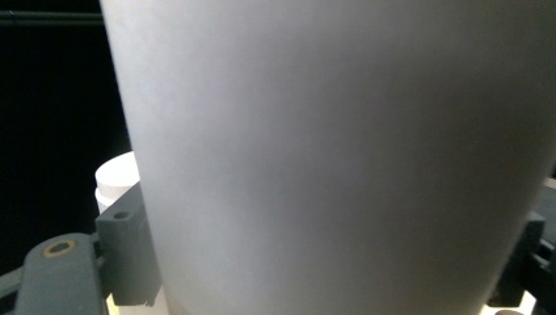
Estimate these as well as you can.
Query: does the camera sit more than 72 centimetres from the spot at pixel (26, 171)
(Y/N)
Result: Y
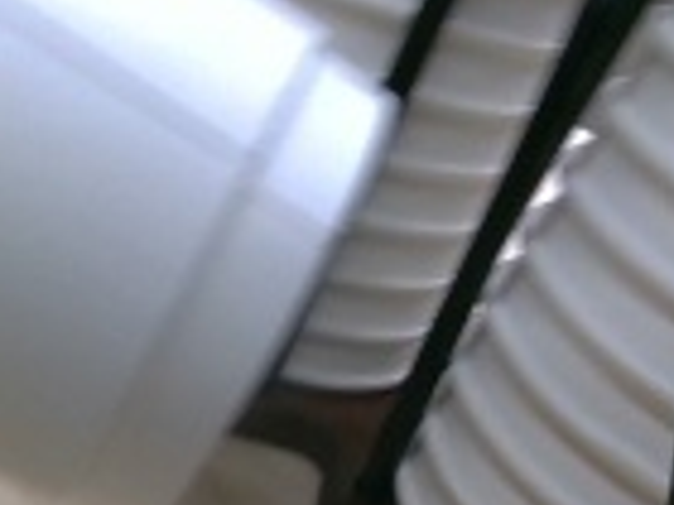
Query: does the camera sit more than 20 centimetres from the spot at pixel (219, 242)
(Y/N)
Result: N
